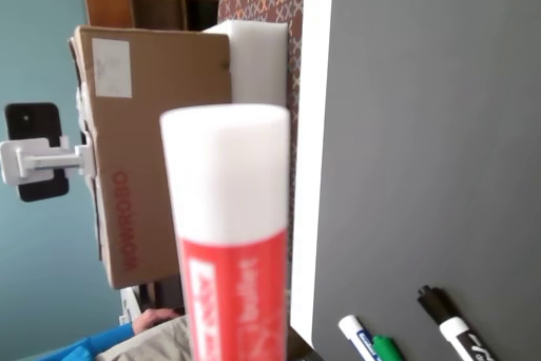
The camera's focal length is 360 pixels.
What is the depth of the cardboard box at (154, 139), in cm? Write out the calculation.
True size ~ 45.5 cm
Edges: (149, 30), (162, 277)
Size in the image = sqrt((162 - 149)**2 + (277 - 30)**2) = 247 px
Distance from the camera = focal length * true size / size in the image = 360 * 45.5 / 247 = 66.3 cm
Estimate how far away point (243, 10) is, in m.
0.894
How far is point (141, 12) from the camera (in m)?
2.119
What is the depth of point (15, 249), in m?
3.142
